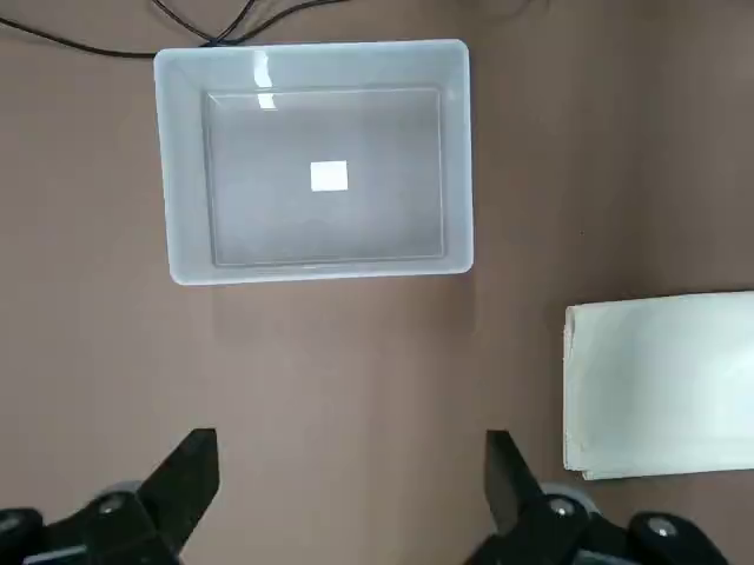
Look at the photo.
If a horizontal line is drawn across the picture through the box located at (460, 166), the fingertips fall below it.
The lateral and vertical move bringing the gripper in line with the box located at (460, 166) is 9.0 centimetres right and 14.0 centimetres up.
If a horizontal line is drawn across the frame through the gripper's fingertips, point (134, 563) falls below it.
